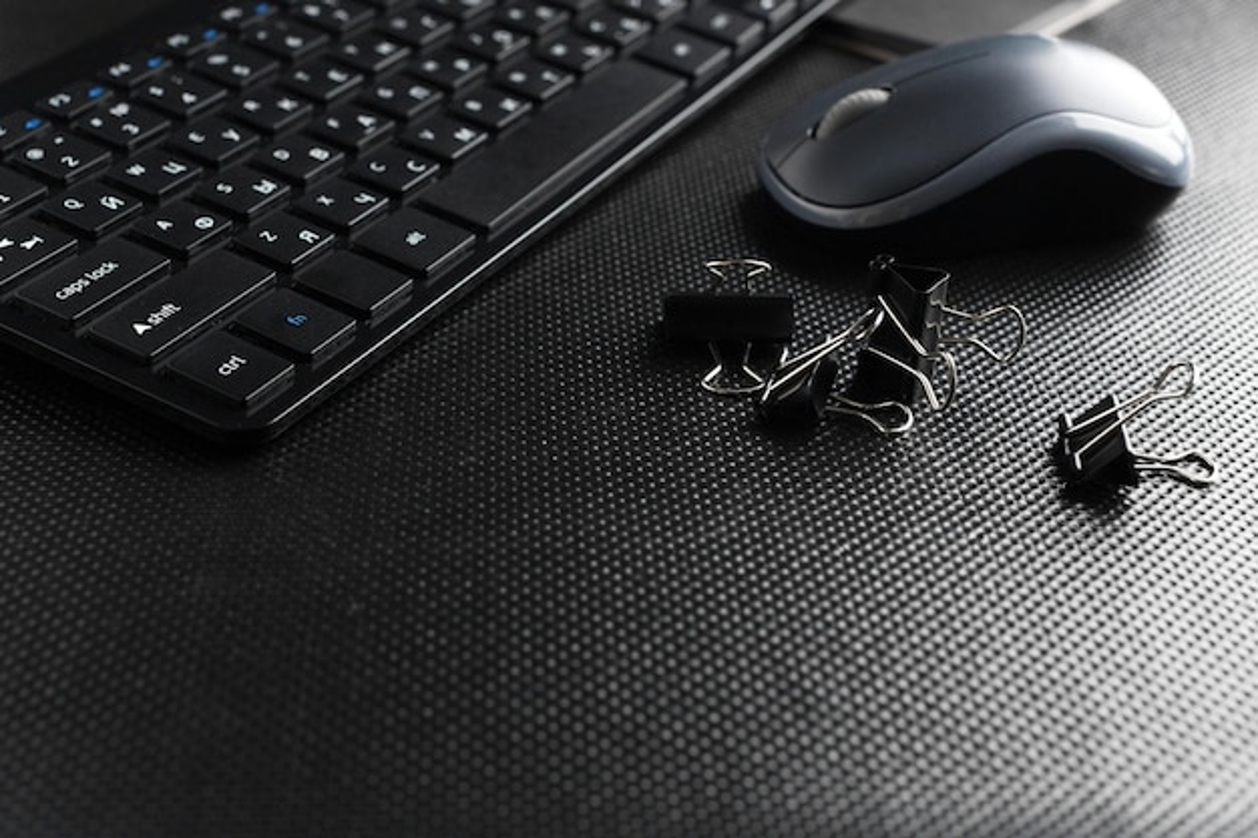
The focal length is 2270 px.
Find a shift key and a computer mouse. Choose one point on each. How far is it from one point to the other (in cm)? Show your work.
Shift key: pixel (181, 306), depth ≈ 45.8 cm
Computer mouse: pixel (983, 147), depth ≈ 49.0 cm
Difference in the image plane ≈ 17.0 cm
Depth difference = 49.0 - 45.8 = 3.2 cm
Total distance = sqrt(difference in the image plane^2 + depth difference^2) = sqrt(17.0^2 + 3.2^2) = 17.3 cm
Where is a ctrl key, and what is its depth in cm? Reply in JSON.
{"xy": [234, 370], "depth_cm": 44.6}
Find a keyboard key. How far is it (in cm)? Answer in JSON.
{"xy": [553, 147], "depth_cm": 51.9}
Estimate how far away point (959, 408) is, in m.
0.467
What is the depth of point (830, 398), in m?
0.465
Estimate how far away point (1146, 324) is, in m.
0.494
